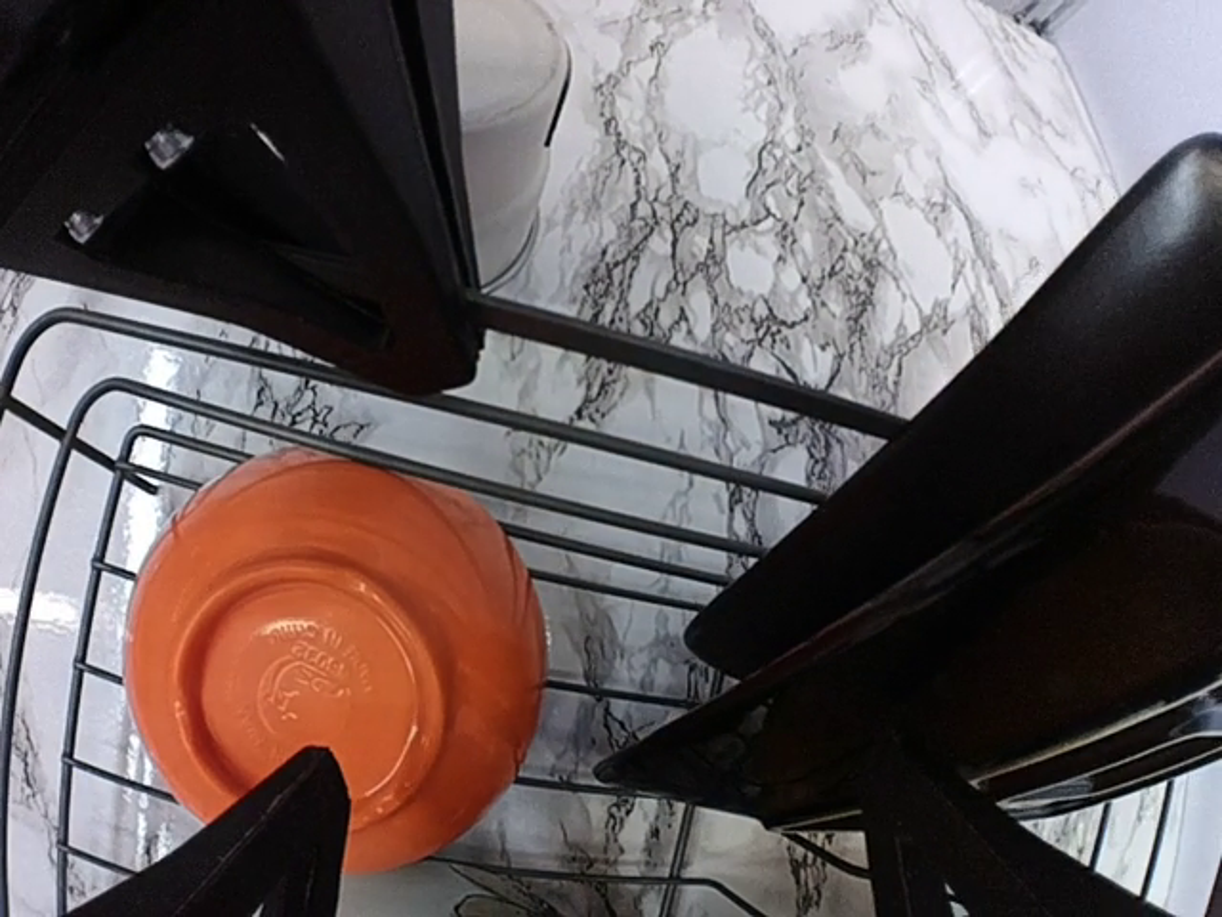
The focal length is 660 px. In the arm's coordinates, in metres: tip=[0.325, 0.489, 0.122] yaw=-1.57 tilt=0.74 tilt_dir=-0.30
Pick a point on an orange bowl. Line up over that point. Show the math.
Orange bowl: pixel (333, 602)
Spot straight below the gripper: (515, 698)
Gap right in the picture ≈ -0.046 m
Gap up in the picture ≈ 0.028 m
Picture right, in the arm's axes = (cos(yaw), sin(yaw)) = (cos(-1.57), sin(-1.57)) = (0.001, -1.000)
Picture up, in the arm's axes = (-sin(yaw), cos(yaw)) = (1.000, 0.001)
Move = gap right · picture right + gap up · picture up = -0.046 · (0.001, -1.000) + 0.028 · (1.000, 0.001) = (0.028, 0.046) m
Goal = tip + move = (0.325, 0.489) + (0.028, 0.046) = (0.353, 0.535) m
Distance to move = √(0.028² + 0.046²) = 0.054 m
Lined up before moving (within 0.02 m)? 0.054 ≥ 0.02, so no
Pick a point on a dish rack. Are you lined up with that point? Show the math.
Dish rack: pixel (516, 319)
Spot straight below the gripper: (515, 698)
Gap right in the picture ≈ -0.016 m
Gap up in the picture ≈ 0.072 m
Picture right, in the arm's axes = (cos(yaw), sin(yaw)) = (cos(-1.57), sin(-1.57)) = (0.001, -1.000)
Picture up, in the arm's axes = (-sin(yaw), cos(yaw)) = (1.000, 0.001)
Move = gap right · picture right + gap up · picture up = -0.016 · (0.001, -1.000) + 0.072 · (1.000, 0.001) = (0.072, 0.016) m
Goal = tip + move = (0.325, 0.489) + (0.072, 0.016) = (0.397, 0.505) m
Distance to move = √(0.072² + 0.016²) = 0.074 m
Lined up (within 0.02 m)? 0.074 ≥ 0.02, so no
